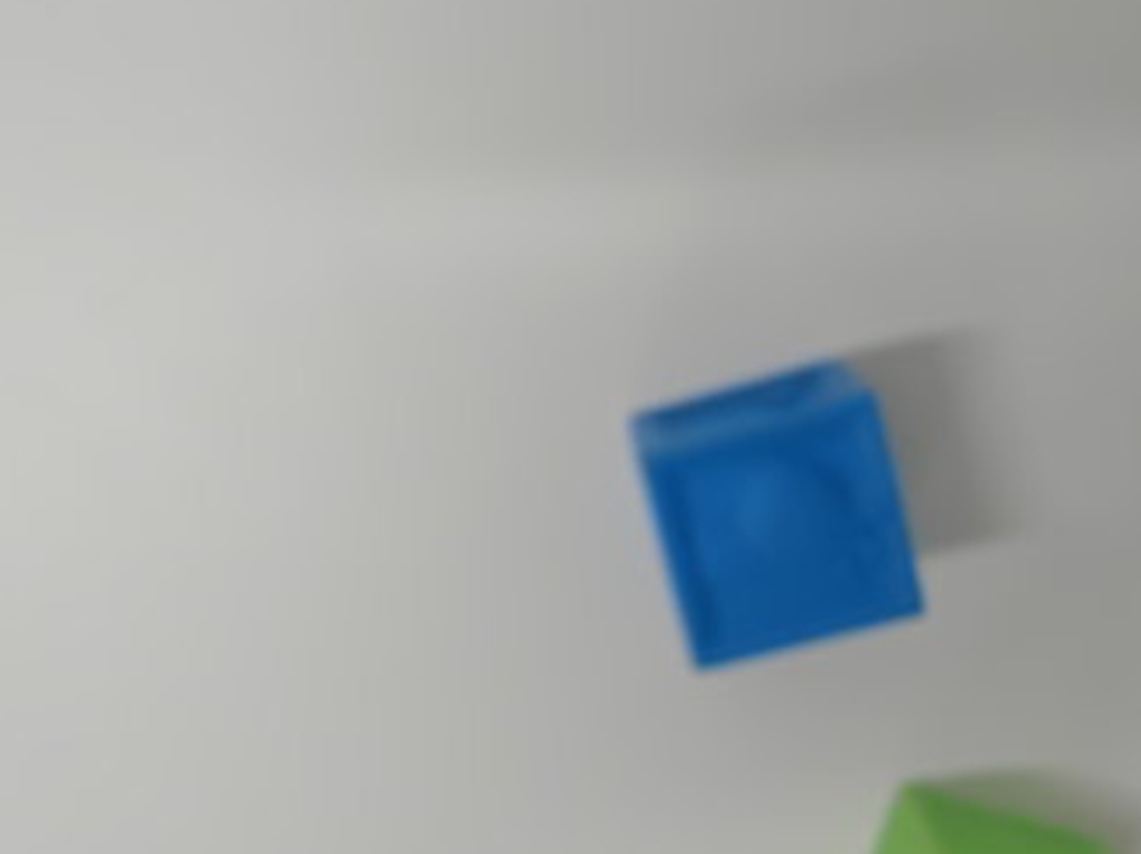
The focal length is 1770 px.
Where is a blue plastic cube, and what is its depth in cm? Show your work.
Pixel: (768, 474)
Opposite edges: (747, 386), (812, 637)
Size in pixels = √((812 − 747)² + (637 − 386)²) = 259 px
Physical size ≈ 6.2 cm
Distance from the camera = focal length × physical size ÷ size in pixels = 1770 × 6.2 ÷ 259 = 42.4 cm
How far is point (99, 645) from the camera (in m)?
0.461
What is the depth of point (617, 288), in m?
0.439
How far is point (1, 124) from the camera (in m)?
0.434
